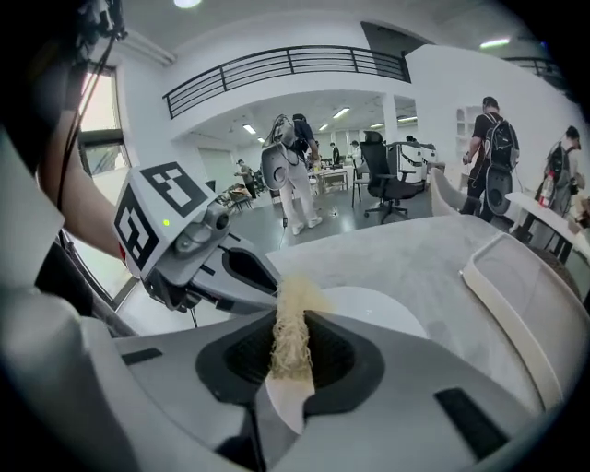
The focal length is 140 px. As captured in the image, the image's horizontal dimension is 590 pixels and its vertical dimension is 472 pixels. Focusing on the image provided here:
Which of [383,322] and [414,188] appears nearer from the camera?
[383,322]

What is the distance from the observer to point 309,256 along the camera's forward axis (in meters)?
0.25

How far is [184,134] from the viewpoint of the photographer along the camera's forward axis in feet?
8.39

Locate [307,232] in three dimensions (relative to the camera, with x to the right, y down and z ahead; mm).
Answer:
(176, -104, 1819)

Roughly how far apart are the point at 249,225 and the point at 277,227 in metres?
0.69

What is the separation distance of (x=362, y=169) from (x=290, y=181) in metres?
1.36

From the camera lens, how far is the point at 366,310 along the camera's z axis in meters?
0.14

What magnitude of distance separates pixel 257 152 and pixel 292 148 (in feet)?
15.22

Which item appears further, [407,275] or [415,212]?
[415,212]

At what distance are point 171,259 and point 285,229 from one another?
1953 mm

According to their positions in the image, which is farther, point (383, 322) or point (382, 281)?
point (382, 281)

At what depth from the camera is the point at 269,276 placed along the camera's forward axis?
153 millimetres

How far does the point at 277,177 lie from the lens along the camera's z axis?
1.34 m

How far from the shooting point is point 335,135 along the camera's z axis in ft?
14.70

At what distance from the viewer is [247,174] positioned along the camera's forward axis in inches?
152.05

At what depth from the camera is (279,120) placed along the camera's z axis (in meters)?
1.20

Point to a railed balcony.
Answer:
(287,64)

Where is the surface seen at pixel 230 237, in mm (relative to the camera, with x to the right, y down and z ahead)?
(-73, -4, 151)
